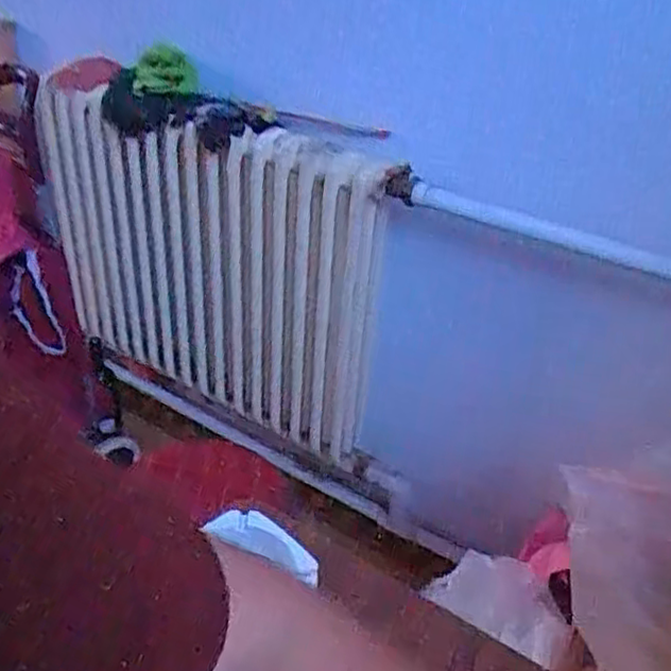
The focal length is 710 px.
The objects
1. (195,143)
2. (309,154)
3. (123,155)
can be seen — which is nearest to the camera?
(309,154)

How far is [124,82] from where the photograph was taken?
1.179 m

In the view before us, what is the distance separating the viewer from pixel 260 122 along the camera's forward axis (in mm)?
1087

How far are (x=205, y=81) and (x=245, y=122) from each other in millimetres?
99

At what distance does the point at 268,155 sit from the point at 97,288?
0.597 m

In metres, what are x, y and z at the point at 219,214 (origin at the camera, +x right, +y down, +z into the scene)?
(-0.199, -0.206, 1.217)

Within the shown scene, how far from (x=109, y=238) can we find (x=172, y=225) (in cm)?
18.3

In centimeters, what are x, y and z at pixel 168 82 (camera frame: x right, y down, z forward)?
(-26.2, -39.7, 111.6)

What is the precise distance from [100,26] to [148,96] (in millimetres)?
154

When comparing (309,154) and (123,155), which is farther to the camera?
(123,155)

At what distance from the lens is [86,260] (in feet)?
4.872

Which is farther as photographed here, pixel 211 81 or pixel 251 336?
pixel 251 336

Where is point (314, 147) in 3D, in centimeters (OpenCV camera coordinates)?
(-3.0, -26.9, 101.3)

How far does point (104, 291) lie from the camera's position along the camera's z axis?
1486mm

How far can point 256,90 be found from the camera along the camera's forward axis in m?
1.033

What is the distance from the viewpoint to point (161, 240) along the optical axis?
1345 millimetres

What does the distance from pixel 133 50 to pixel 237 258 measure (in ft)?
1.232

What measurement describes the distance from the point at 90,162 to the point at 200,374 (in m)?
0.455

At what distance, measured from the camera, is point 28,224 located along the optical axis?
1.256m

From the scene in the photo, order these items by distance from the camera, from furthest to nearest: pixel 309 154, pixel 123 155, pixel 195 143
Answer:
pixel 123 155 → pixel 195 143 → pixel 309 154

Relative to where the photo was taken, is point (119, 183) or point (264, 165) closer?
point (264, 165)

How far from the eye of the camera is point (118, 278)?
1457mm

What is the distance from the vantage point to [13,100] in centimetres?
119.5
